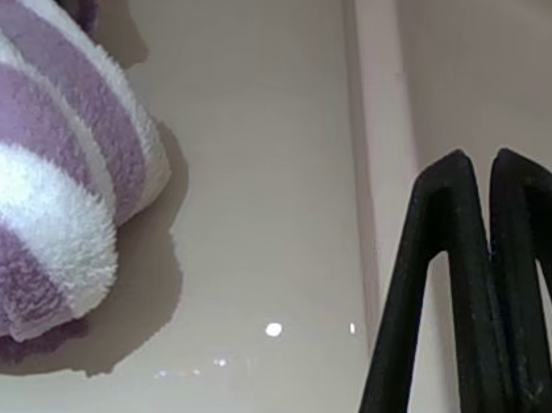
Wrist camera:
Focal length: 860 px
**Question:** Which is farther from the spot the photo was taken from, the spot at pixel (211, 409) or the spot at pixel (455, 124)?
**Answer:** The spot at pixel (455, 124).

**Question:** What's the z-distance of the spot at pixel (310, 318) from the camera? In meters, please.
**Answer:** Approximately 0.303 m.

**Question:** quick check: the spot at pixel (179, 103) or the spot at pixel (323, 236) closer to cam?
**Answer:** The spot at pixel (323, 236).

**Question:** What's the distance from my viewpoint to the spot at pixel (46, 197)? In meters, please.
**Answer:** Approximately 0.264 m.

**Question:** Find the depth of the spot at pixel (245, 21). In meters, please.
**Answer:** Approximately 0.420 m.

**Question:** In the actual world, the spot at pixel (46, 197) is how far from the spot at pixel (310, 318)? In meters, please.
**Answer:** Approximately 0.097 m.

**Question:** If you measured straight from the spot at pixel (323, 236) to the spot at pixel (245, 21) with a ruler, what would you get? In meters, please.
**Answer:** Approximately 0.140 m.

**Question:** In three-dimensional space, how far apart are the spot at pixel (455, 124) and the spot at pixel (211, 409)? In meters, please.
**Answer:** Approximately 0.159 m.

